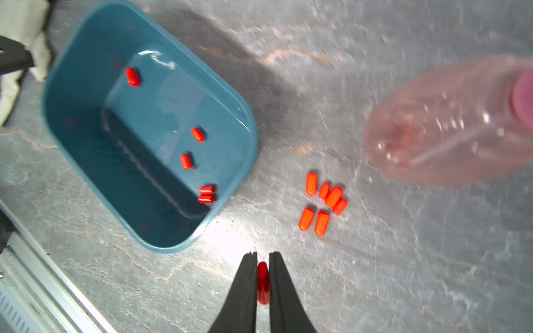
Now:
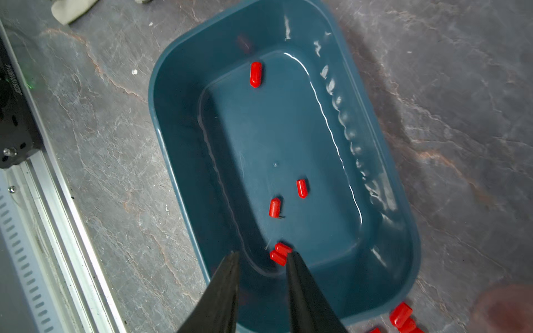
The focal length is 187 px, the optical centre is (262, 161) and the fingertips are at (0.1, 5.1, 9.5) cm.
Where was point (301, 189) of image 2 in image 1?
[197, 136]
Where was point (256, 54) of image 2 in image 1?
[126, 64]
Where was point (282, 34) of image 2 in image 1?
[132, 39]
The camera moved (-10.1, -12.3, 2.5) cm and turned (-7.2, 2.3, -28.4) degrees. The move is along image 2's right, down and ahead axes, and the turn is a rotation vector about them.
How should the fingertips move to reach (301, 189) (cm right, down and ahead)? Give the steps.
In image 1: (197, 136)
Lens distortion: small
Without the rotation = (197, 136) rotated by (7.2, -2.3, 28.4) degrees = (213, 80)
Disparity in y = 80 - 189 = -109 px
Pixels from centre = 80 - 161 = -81 px
Depth = (focal length * move down - pixels from centre * move ahead) / disparity = (187 * (-12.3) - (-81) * 2.5) / (-109) = (-2300.1 - (-202.5)) / (-109) = -2097.6 / (-109) = 19.2 cm
Right of the camera: about 4.0 cm
Down from the camera: about 2.7 cm
Offset = (right, down, depth) - fingertips = (4.0, 2.7, 19.2) - (0.1, 5.1, 9.5) = (3.9, -2.4, 9.7) cm
Would closing now pinch that exact spot? no
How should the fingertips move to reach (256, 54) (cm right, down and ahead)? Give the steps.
In image 1: (126, 64)
Lens distortion: small
Without the rotation = (126, 64) rotated by (7.2, -2.3, 28.4) degrees = (177, -35)
Disparity in y = -35 - 54 = -89 px
Pixels from centre = -35 - 161 = -196 px
Depth = (focal length * move down - pixels from centre * move ahead) / disparity = (187 * (-12.3) - (-196) * 2.5) / (-89) = (-2300.1 - (-490)) / (-89) = -1810.1 / (-89) = 20.3 cm
Right of the camera: about -0.7 cm
Down from the camera: about -10.8 cm
Offset = (right, down, depth) - fingertips = (-0.7, -10.8, 20.3) - (0.1, 5.1, 9.5) = (-0.8, -15.9, 10.8) cm
Would closing now pinch that exact spot? no
